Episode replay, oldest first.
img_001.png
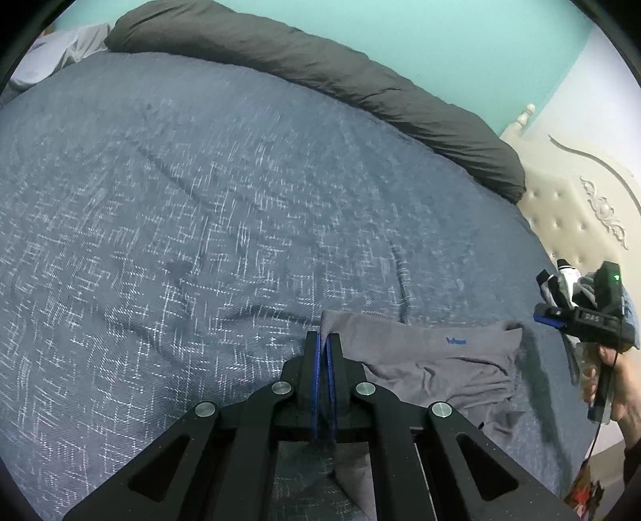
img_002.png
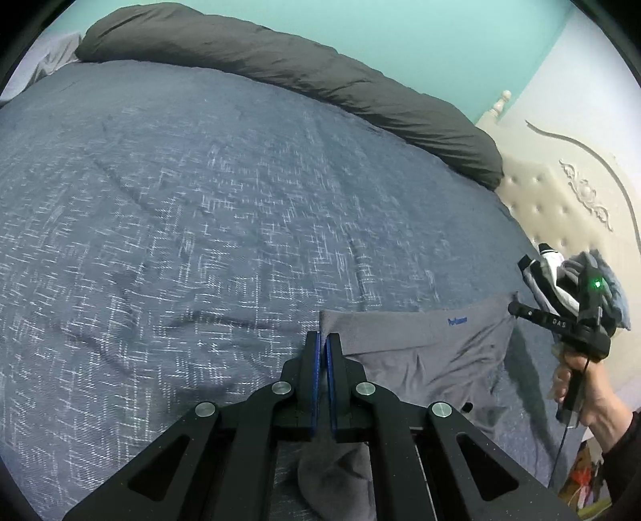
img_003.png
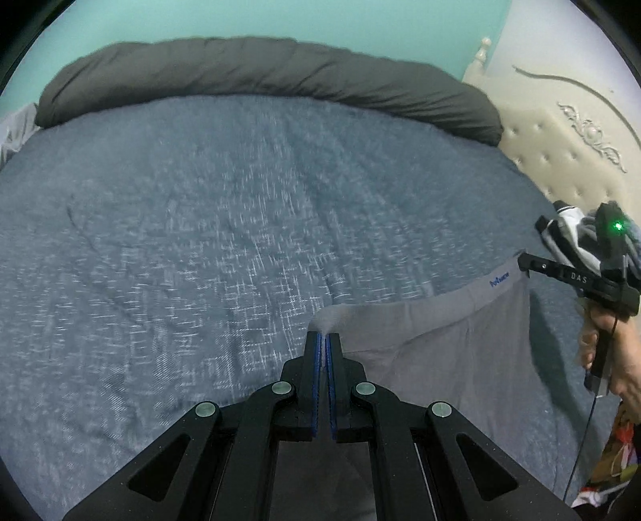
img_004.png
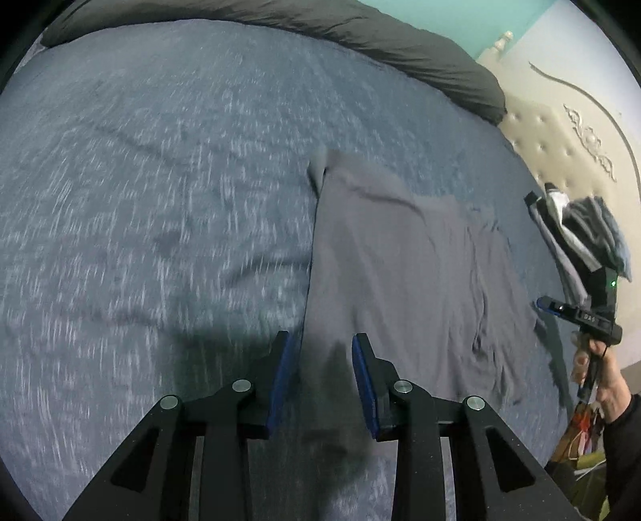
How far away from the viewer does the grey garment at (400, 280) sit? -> around 0.196 m
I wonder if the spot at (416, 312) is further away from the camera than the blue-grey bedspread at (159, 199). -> yes
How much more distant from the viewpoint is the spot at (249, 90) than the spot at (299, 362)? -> around 0.084 m
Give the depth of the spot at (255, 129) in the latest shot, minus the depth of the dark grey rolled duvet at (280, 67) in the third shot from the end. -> -0.313 m
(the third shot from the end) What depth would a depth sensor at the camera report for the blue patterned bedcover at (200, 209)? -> around 0.191 m
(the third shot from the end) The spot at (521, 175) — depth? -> around 0.790 m
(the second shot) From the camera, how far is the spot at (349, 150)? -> around 0.444 m
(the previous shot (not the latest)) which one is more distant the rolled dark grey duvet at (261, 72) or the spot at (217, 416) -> the rolled dark grey duvet at (261, 72)
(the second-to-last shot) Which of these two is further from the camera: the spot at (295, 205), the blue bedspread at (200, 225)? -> the spot at (295, 205)
